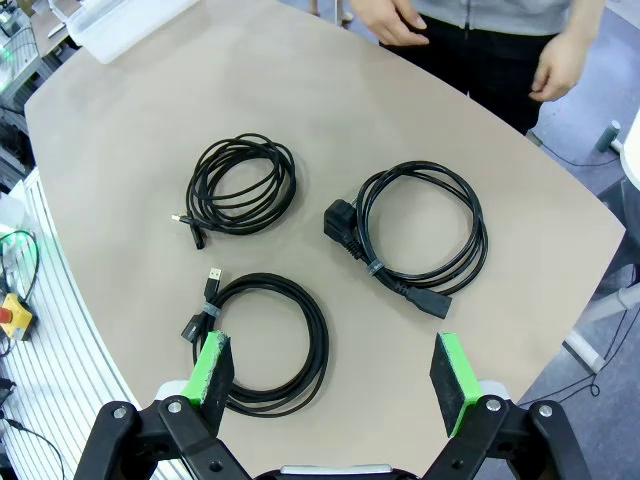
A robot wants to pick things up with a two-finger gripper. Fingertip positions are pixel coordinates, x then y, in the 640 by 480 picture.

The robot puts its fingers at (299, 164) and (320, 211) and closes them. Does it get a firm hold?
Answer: No

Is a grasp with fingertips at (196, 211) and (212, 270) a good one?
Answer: No

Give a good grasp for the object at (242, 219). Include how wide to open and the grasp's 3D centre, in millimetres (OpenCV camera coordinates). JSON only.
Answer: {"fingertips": [[228, 189], [249, 243]], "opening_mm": 85, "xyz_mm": [-103, -40, 440]}

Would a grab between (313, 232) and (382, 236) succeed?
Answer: Yes

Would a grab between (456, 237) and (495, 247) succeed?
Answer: Yes

